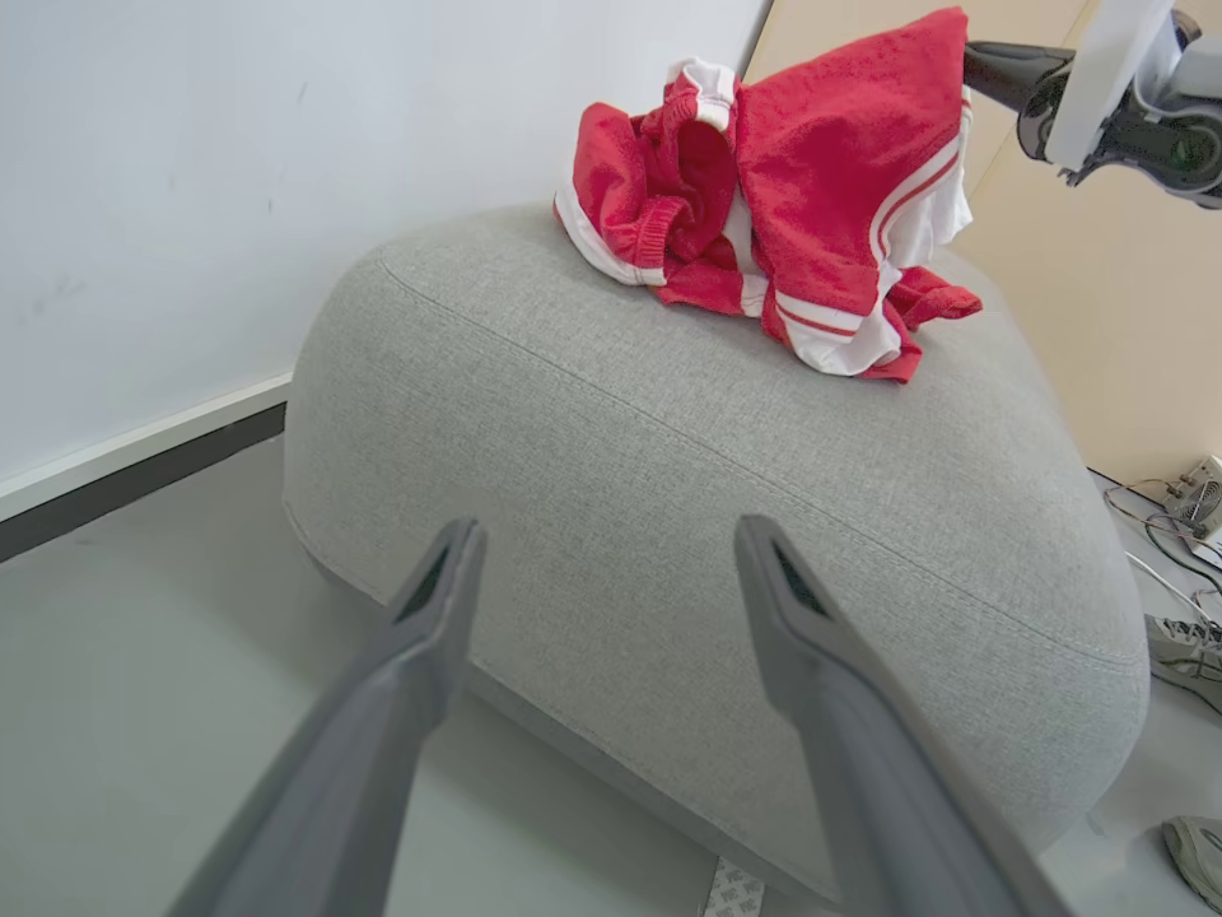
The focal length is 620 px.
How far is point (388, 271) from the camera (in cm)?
37.9
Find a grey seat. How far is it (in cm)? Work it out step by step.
Pixel: (926, 510)
Opposite edges: (371, 252), (1132, 747)
Apparent span = √((1132 − 371)² + (747 − 252)²) = 908 px
Real span ≈ 51.2 cm
Depth = focal length × real span ÷ apparent span = 620 × 51.2 ÷ 908 = 35.0 cm
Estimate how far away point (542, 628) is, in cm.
38.2
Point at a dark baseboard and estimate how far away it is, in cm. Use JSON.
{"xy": [36, 522], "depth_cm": 49.5}
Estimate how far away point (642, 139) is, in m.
0.38
